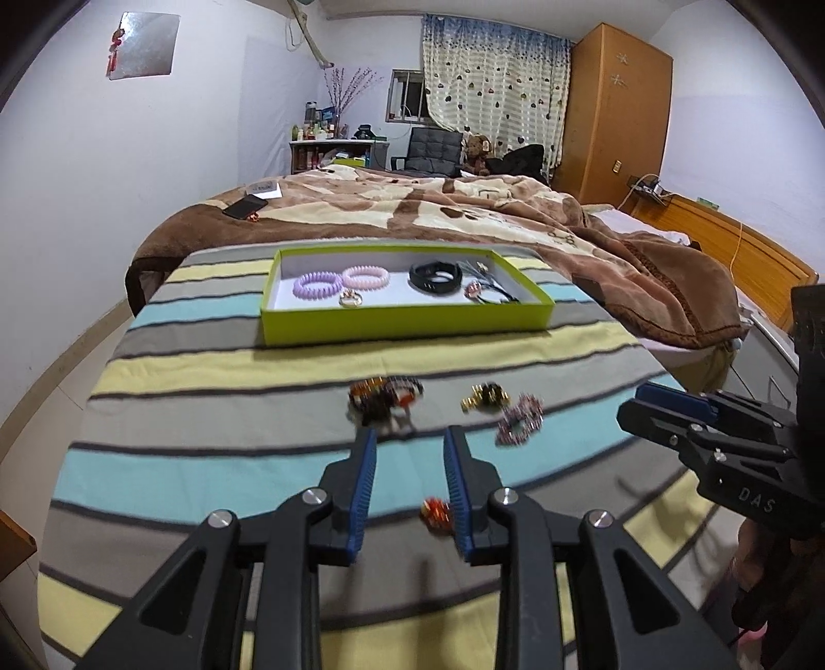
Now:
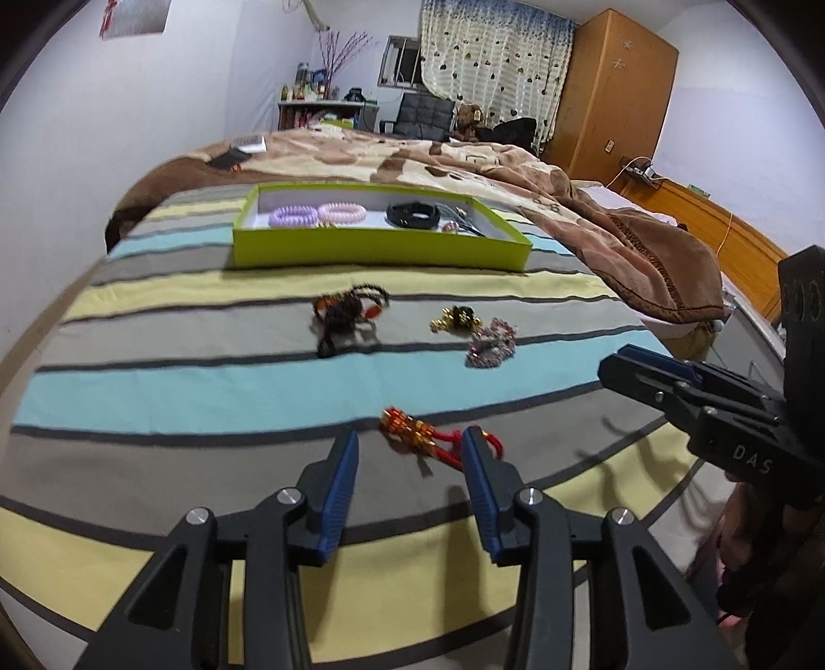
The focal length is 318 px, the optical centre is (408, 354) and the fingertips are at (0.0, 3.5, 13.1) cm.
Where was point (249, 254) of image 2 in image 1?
[279, 333]
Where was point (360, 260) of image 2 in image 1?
[388, 335]
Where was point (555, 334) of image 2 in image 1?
[579, 398]
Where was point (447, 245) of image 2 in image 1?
[472, 315]
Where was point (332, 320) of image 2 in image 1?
[369, 410]
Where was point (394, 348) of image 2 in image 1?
[428, 433]
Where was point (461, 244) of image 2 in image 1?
[486, 313]
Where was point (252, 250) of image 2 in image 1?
[282, 329]
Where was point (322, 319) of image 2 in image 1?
[358, 406]
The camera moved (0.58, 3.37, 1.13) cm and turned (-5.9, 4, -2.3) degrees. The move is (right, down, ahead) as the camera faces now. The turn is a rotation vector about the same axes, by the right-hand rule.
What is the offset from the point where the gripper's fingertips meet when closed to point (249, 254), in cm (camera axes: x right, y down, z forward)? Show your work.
Same point in image 1: (279, 333)
Lens distortion: too large to triangulate
Depth by eye ~ 21.9 cm
Right of the camera ~ -12.5 cm
Down from the camera ~ -7.9 cm
From the fingertips = (right, down, depth) - fingertips = (-12.5, -7.9, 21.9) - (0.0, 3.5, 13.1) = (-12.5, -11.4, 8.8) cm
Would the fingertips close on that exact spot? no
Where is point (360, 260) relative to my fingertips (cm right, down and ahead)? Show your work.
Same point in image 1: (388, 335)
Lens distortion: too large to triangulate
Depth by eye ~ 25.3 cm
Right of the camera ~ -4.0 cm
Down from the camera ~ -7.8 cm
From the fingertips = (right, down, depth) - fingertips = (-4.0, -7.8, 25.3) - (0.0, 3.5, 13.1) = (-4.0, -11.3, 12.2) cm
Would the fingertips close on that exact spot? no
